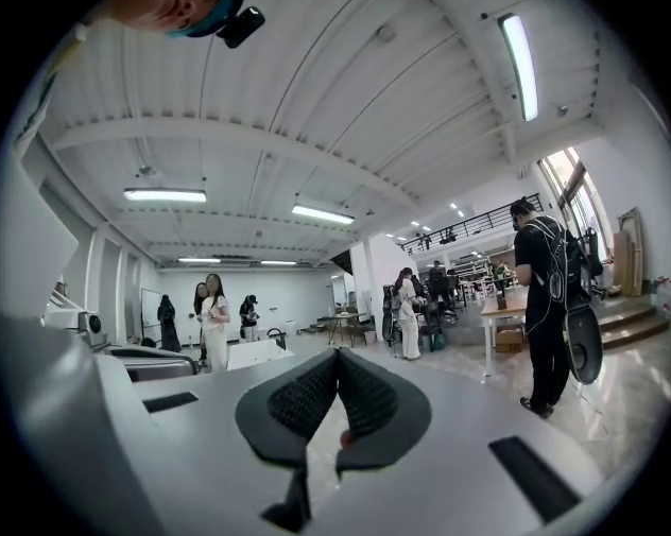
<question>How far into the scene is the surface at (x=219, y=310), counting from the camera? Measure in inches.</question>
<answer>67.4 in</answer>
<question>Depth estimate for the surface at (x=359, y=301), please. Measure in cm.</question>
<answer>492.8 cm</answer>
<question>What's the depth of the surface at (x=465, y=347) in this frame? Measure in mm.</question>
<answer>2156 mm</answer>
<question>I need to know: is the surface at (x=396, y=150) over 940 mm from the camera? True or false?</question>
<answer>True</answer>
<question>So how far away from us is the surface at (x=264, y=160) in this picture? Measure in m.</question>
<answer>1.771 m</answer>
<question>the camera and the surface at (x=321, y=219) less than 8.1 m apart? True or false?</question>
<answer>True</answer>
